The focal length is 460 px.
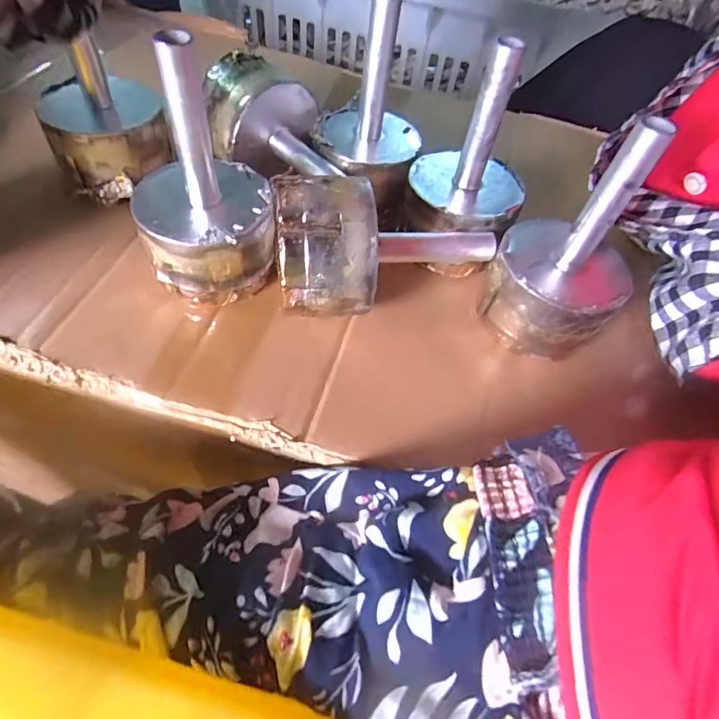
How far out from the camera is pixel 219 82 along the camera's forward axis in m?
0.242

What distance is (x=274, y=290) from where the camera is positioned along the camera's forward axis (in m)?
0.236

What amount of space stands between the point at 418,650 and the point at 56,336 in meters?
0.196

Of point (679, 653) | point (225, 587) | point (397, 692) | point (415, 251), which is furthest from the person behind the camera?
point (415, 251)

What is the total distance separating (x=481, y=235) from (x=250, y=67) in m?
0.152

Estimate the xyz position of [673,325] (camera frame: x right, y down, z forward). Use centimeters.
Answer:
(15.5, -1.7, 22.4)

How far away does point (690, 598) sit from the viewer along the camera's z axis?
11.1 cm

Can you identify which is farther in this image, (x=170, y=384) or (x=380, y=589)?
(x=170, y=384)

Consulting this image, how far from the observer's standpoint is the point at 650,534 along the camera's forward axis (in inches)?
4.74

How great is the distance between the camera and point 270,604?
0.152m

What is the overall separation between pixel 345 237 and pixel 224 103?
4.77 inches

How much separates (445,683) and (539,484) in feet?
0.211

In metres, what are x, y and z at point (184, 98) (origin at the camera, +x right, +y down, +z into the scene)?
(-0.065, -0.097, 0.169)

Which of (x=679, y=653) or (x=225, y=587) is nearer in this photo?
(x=679, y=653)

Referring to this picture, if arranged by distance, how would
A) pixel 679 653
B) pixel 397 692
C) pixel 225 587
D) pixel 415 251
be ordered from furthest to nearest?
1. pixel 415 251
2. pixel 225 587
3. pixel 397 692
4. pixel 679 653

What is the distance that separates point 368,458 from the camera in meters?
0.190

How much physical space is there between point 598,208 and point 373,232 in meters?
0.093

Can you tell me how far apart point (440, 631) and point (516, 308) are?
0.138 m

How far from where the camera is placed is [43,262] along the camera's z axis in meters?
0.231

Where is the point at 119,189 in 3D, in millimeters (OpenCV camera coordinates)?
(-132, -94, 251)

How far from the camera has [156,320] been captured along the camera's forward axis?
0.722ft

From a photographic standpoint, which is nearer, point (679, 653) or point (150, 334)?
point (679, 653)

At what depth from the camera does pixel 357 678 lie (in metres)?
0.136
